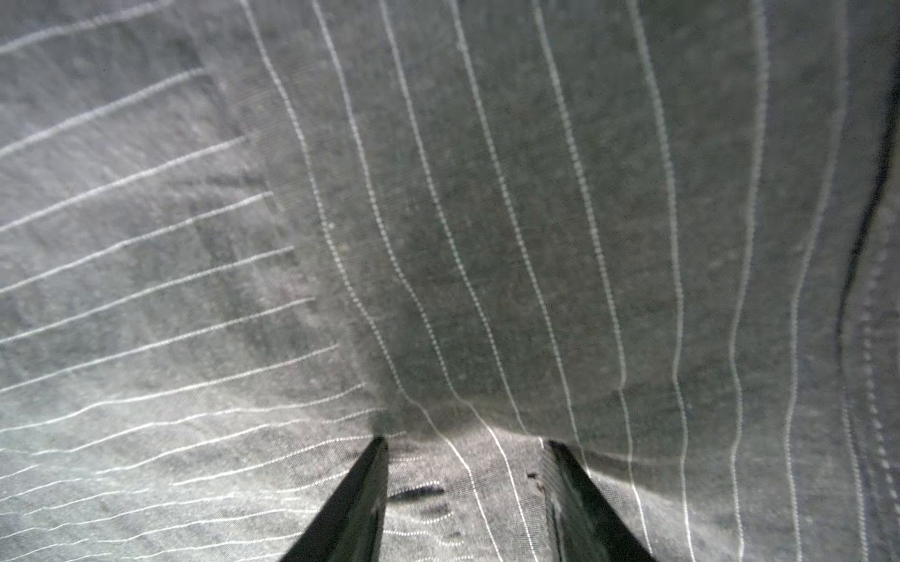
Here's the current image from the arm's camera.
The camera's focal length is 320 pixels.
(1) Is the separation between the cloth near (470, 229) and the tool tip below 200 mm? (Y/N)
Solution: Y.
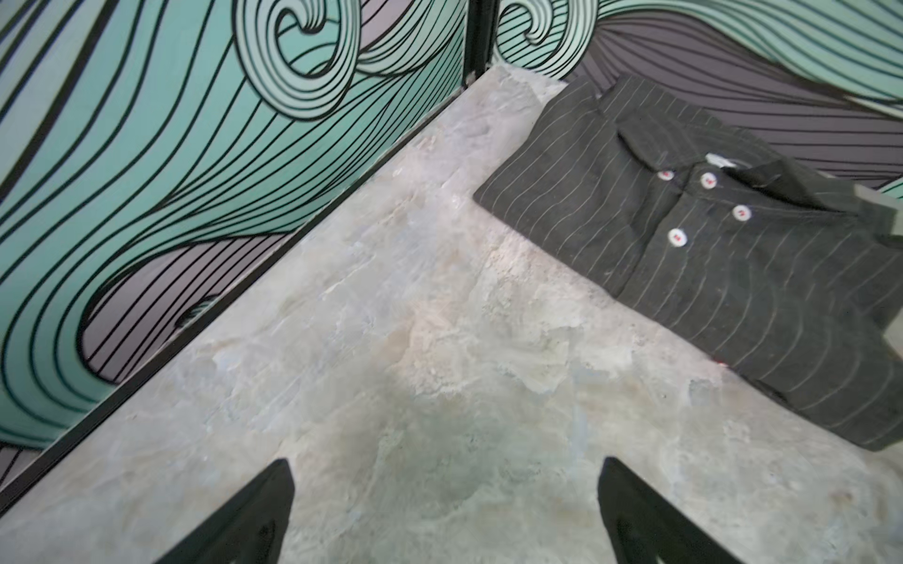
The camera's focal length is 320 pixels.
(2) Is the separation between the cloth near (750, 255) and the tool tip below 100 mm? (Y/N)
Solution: N.
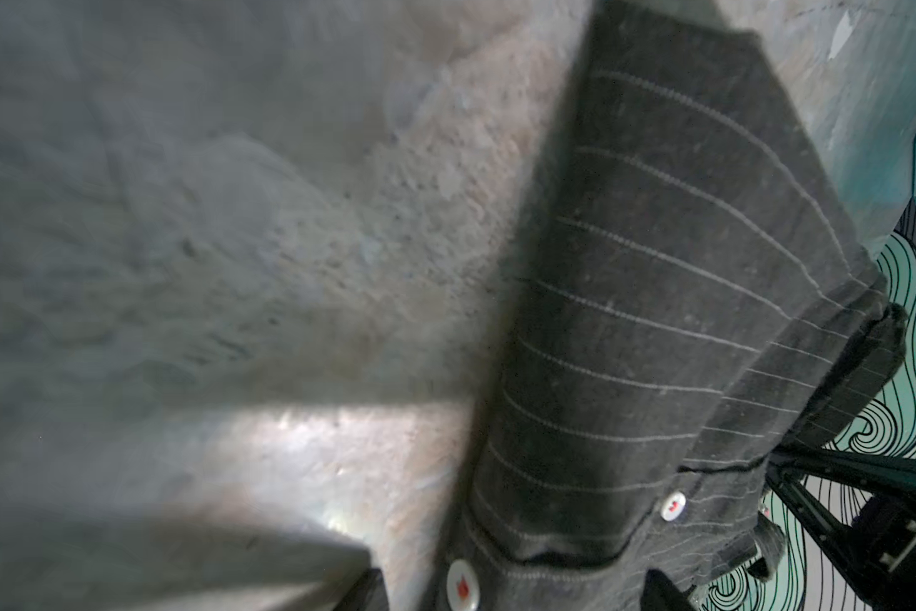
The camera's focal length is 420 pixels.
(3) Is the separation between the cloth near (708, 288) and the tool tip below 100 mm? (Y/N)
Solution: Y.
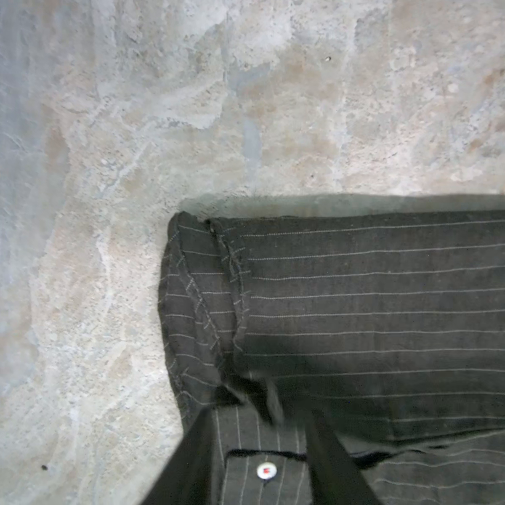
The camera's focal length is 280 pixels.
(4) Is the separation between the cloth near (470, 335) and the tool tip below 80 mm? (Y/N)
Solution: N.
